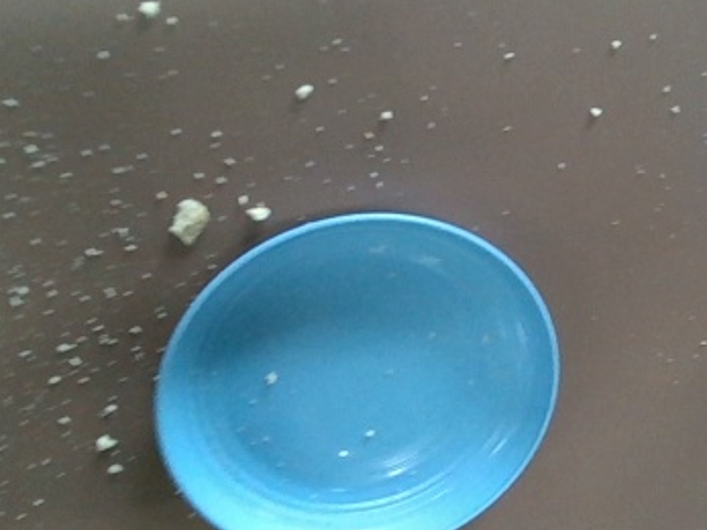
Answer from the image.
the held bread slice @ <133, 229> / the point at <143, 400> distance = no held bread slice in this image
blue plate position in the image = <361, 386>
